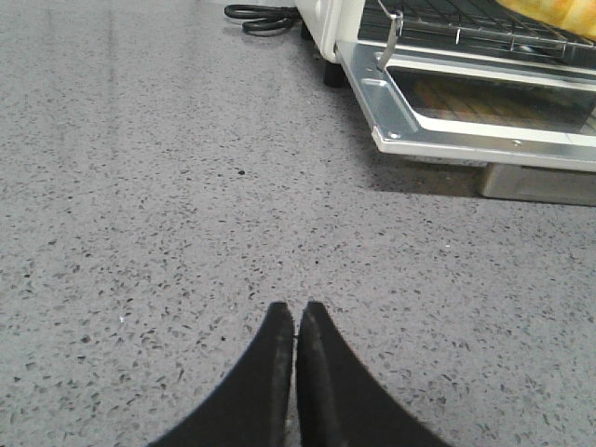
Q1. How far away does the spot at 73,329 sit from the point where this was shot?
A1. approx. 160 mm

Q2. Can you estimate how far the spot at 417,400 is from the spot at 366,184?
A2. approx. 137 mm

Q3. Where along the depth axis is the spot at 417,400, counting from the camera?
A3. approx. 158 mm

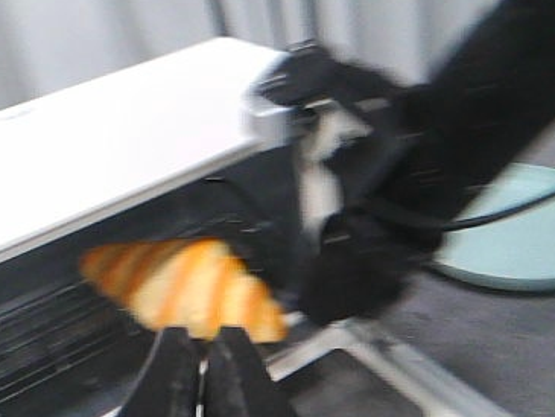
Q4. How far away does the spot at 14,155 sit from the point where this was shot?
A4. approx. 474 mm

Q5. Can you estimate how far the spot at 525,271 is from the spot at 234,55?
A5. approx. 305 mm

Q6. Where along the depth axis is the spot at 82,361, counting from the camera?
A6. approx. 556 mm

